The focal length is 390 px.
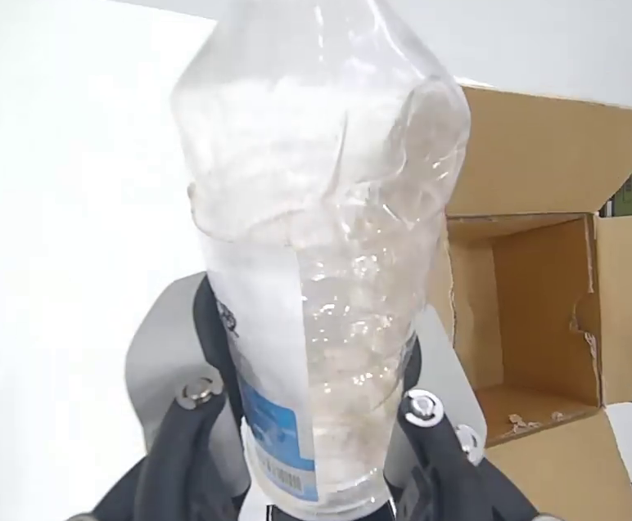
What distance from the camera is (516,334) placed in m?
0.512

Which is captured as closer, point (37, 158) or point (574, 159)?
point (574, 159)

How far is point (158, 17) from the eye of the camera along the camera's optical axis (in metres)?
0.478

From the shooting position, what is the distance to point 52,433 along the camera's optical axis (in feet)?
1.274

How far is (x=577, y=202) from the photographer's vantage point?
0.400 m

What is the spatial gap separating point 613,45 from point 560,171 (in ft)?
6.419

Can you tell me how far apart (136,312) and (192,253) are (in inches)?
3.59

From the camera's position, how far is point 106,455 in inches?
15.85

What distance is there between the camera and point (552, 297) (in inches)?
18.33

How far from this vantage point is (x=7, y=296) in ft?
1.290

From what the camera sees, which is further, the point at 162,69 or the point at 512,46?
the point at 512,46

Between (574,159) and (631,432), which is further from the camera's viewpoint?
(631,432)

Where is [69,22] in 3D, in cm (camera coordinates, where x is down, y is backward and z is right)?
(-26.1, -44.5, -26.9)

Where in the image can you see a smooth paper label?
(269, 409)

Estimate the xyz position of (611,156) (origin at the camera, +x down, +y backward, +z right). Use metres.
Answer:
(-0.096, -0.361, 0.272)

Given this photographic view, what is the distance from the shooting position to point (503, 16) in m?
1.525

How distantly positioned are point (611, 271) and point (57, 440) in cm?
63.5

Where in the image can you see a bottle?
(314, 222)

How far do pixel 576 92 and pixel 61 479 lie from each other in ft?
6.678
